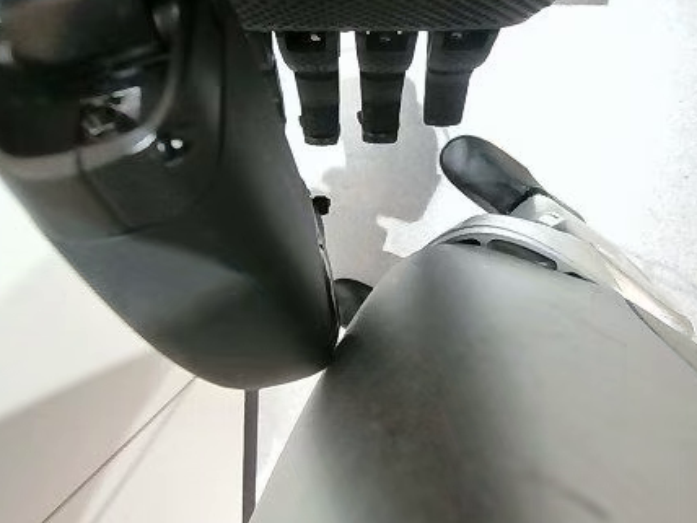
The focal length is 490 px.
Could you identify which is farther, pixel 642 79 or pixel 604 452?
pixel 642 79

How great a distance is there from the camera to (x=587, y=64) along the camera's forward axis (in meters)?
0.62

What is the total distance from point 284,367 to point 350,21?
0.06m

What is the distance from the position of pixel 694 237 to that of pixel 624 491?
0.69 m

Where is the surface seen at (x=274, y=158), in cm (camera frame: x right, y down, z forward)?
(-1.0, -1.4, 6.6)

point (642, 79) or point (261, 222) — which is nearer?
point (261, 222)

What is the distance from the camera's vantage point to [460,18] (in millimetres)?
85

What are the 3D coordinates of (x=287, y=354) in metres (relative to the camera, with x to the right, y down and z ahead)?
(-0.011, 0.016, 0.085)

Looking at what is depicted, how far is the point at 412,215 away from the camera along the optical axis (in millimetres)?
793

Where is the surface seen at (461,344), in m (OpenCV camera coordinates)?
(0.018, 0.013, 0.082)

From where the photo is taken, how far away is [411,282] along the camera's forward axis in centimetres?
11.3

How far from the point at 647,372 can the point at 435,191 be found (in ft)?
2.33

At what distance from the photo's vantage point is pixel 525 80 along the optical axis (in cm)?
65.5

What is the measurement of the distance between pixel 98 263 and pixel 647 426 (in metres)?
0.07

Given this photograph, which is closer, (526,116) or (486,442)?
(486,442)

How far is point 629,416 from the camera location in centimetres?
7.0

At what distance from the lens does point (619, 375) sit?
7.8cm

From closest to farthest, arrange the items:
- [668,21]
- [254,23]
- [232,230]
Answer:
[232,230] → [254,23] → [668,21]

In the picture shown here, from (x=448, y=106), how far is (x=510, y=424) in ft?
0.41

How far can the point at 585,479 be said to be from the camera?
0.06m

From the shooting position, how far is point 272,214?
6.6 cm

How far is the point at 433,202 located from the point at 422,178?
43mm

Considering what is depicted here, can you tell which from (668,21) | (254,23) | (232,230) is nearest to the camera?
(232,230)
